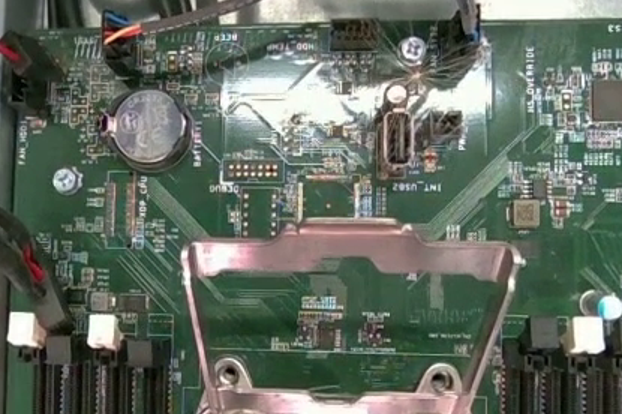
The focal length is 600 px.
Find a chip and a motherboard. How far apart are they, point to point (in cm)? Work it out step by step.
Chip: pixel (613, 95), depth ≈ 15.5 cm
Motherboard: pixel (570, 141), depth ≈ 15.6 cm
Gap across the image ≈ 1.6 cm
Depth gap = 15.6 − 15.5 = 0.1 cm
Distance = √(gap across the image² + depth gap²) = √(1.6² + 0.1²) = 1.6 cm
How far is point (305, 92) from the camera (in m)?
0.16
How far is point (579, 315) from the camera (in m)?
0.15
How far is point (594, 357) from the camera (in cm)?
14.1
